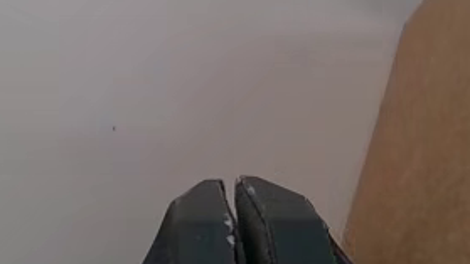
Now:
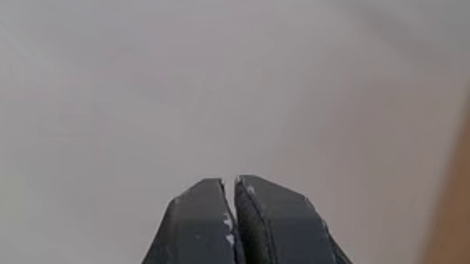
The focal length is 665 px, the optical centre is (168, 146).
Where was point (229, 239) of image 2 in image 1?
on the gripper
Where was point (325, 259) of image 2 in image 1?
on the gripper
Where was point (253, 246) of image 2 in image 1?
on the gripper
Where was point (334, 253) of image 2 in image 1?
on the gripper
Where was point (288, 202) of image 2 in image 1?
on the gripper
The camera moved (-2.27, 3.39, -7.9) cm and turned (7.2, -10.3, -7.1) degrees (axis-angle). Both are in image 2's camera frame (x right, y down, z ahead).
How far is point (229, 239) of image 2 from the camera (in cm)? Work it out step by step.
Same point in image 1: it moves with the camera, so can't triangulate
Depth ~ 7.4 cm
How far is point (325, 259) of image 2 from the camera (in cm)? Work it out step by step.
Same point in image 1: it moves with the camera, so can't triangulate
Depth ~ 7.0 cm
